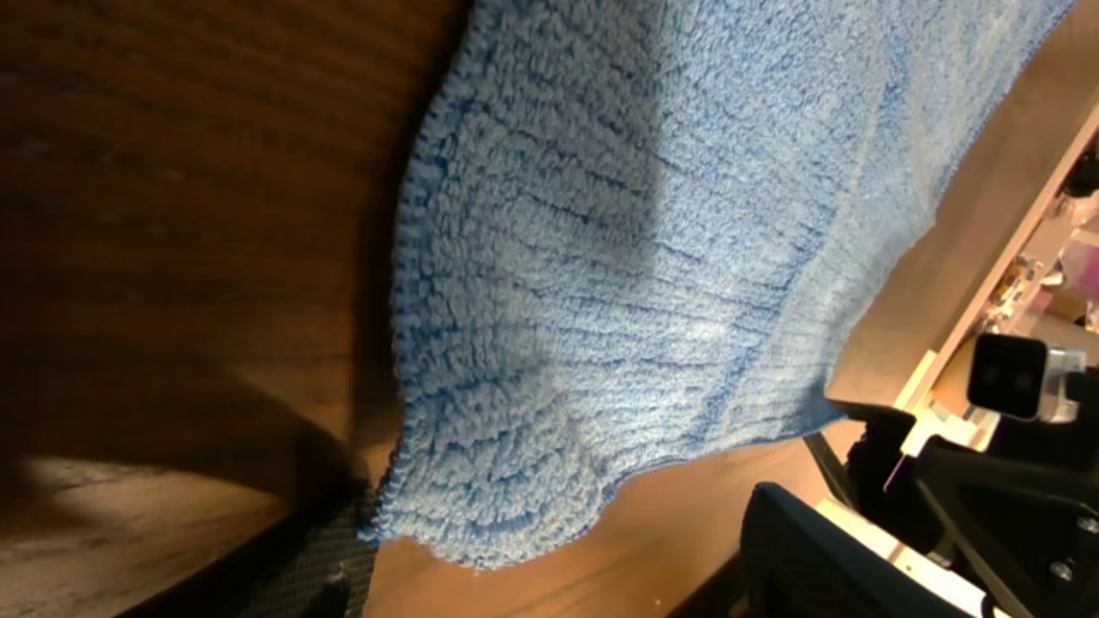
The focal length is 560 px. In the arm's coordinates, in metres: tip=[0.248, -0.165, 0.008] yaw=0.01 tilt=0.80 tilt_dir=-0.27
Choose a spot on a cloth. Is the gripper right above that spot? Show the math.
Cloth: pixel (689, 155)
Spot straight below the gripper: (500, 462)
Gap right in the image ≈ 0.054 m
Gap up in the image ≈ 0.042 m
Image right, in the arm's axes = (cos(yaw), sin(yaw)) = (cos(0.01), sin(0.01)) = (1.000, 0.010)
Image up, in the arm's axes = (-sin(yaw), cos(yaw)) = (-0.010, 1.000)
Move = gap right × image right + gap up × image up = 0.054 × (1.000, 0.010) + 0.042 × (-0.010, 1.000) = (0.054, 0.043) m
Target = tip + move = (0.248, -0.165) + (0.054, 0.043) = (0.302, -0.122) m
Distance to move = √(0.054² + 0.043²) = 0.069 m
Lined up (within 0.02 m)? 0.069 ≥ 0.02, so no
